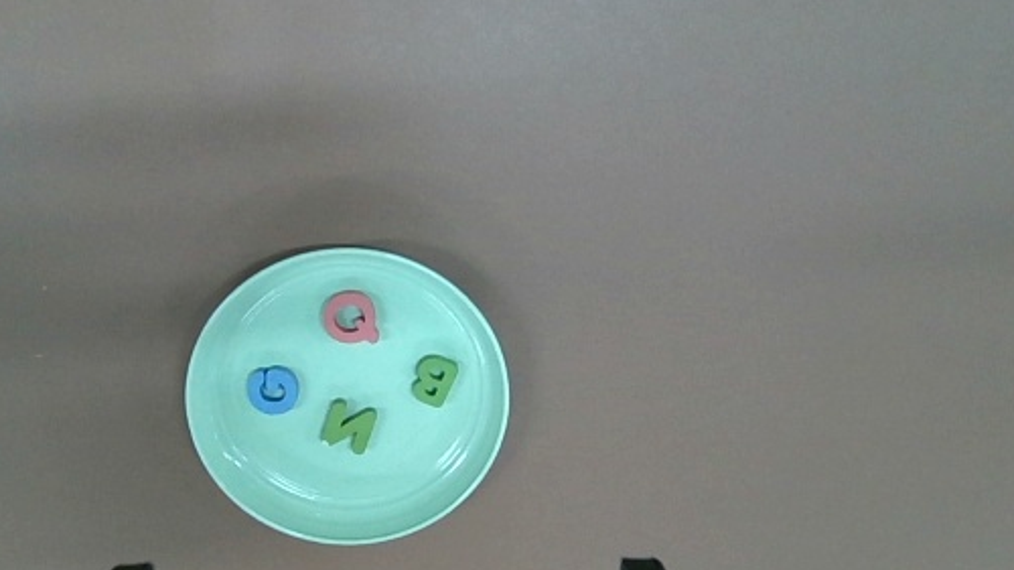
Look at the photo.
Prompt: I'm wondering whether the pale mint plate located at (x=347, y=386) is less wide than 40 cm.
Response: Yes

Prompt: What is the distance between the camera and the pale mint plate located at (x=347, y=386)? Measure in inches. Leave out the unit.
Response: 19.9

